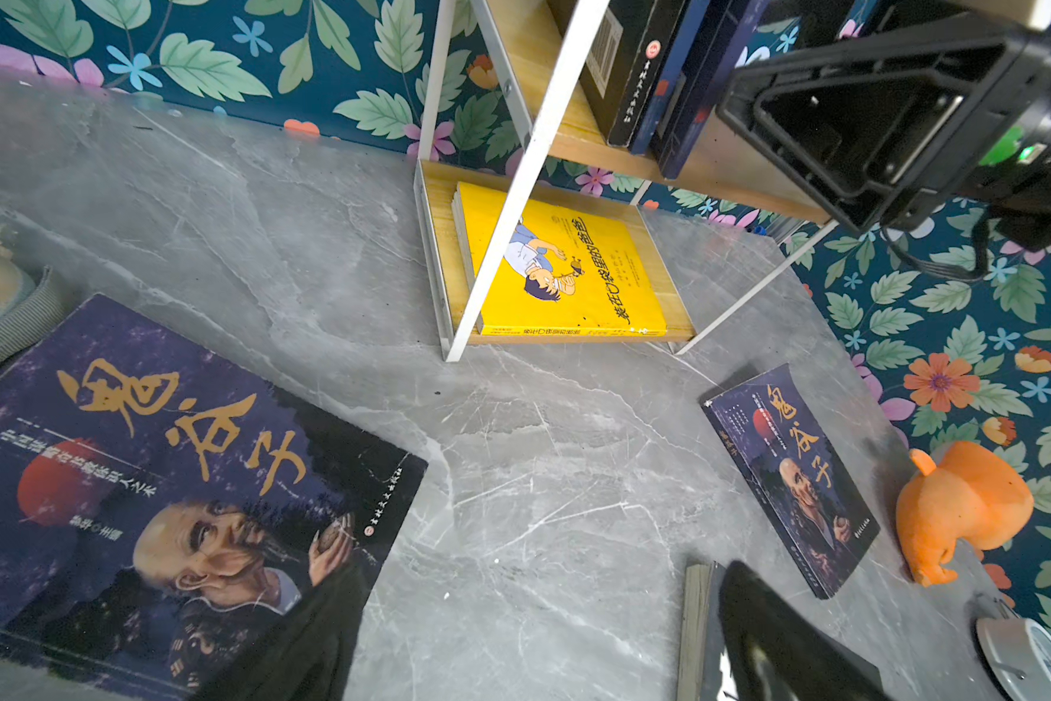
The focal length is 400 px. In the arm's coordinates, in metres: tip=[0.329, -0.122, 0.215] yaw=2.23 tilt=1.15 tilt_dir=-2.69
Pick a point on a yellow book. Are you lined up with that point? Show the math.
Yellow book: at (569, 284)
Going straight down, the gripper lands at: (403, 645)
Error right in the picture ≈ 0.092 m
Error up in the picture ≈ 0.269 m
Picture right, in the arm's axes = (cos(yaw), sin(yaw)) = (cos(2.23), sin(2.23)) = (-0.612, 0.790)
Picture up, in the arm's axes = (-sin(yaw), cos(yaw)) = (-0.790, -0.612)
Move = error right * picture right + error up * picture up = 0.092 * (-0.612, 0.790) + 0.269 * (-0.790, -0.612) = (-0.269, -0.092) m
Target = tip + move = (0.329, -0.122) + (-0.269, -0.092) = (0.060, -0.214) m
Length of the move = sqrt((-0.269)^2 + (-0.092)^2) = 0.284 m
Lined up (within 0.02 m)? 0.284 >= 0.02, so no
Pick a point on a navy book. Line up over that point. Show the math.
Navy book: at (715, 52)
Going straight down, the gripper lands at: (403, 645)
Error right in the picture ≈ 0.049 m
Error up in the picture ≈ 0.179 m
Picture right, in the arm's axes = (cos(yaw), sin(yaw)) = (cos(2.23), sin(2.23)) = (-0.612, 0.790)
Picture up, in the arm's axes = (-sin(yaw), cos(yaw)) = (-0.790, -0.612)
Move = error right * picture right + error up * picture up = 0.049 * (-0.612, 0.790) + 0.179 * (-0.790, -0.612) = (-0.171, -0.071) m
Target = tip + move = (0.329, -0.122) + (-0.171, -0.071) = (0.158, -0.193) m
Length of the move = sqrt((-0.171)^2 + (-0.071)^2) = 0.185 m
Lined up already (within 0.02 m)? 0.185 >= 0.02, so no
